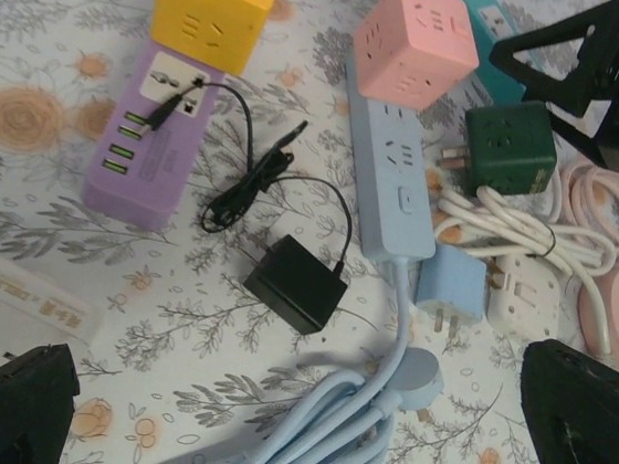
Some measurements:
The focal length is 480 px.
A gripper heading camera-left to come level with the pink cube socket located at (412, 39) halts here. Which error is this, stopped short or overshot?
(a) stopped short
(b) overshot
b

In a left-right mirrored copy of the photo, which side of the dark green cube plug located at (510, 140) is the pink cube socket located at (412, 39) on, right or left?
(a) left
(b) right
b

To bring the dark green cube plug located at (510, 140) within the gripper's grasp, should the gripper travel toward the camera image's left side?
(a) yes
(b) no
b

